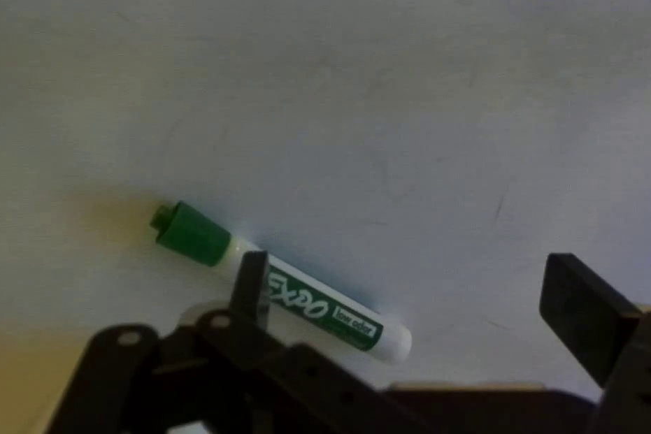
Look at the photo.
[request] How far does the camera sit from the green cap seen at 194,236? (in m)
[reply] 0.194 meters.
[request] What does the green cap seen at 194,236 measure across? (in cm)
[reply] 1.7 centimeters.
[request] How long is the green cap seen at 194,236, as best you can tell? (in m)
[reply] 0.030 meters.
